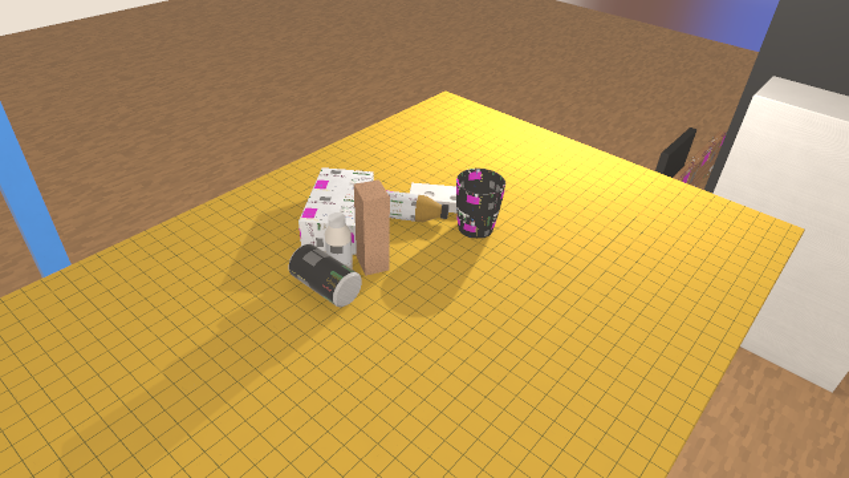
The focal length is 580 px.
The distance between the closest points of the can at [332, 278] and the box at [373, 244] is 3.9 centimeters.
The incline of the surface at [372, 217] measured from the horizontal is 90 deg.
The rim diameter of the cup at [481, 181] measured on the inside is 9.0 centimeters.
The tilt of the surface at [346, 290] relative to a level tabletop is 89 deg.
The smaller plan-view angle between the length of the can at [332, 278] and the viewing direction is 52 deg.
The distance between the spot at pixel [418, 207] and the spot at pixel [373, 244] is 17.6 centimeters.
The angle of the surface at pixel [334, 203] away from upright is 90 deg.
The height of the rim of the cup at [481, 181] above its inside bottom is 10.6 centimeters.
